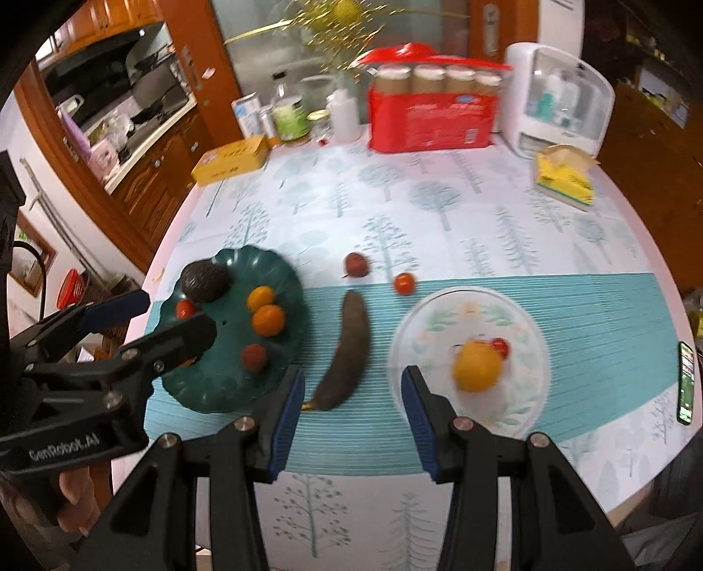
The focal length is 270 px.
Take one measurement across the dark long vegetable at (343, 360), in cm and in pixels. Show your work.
Actual size ~ 12.0 cm
Opposite edges: (325, 409), (365, 305)
Apparent size = sqrt((365 - 325)**2 + (409 - 305)**2) = 111 px
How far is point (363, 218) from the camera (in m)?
0.40
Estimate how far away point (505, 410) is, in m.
0.24
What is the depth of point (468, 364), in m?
0.23
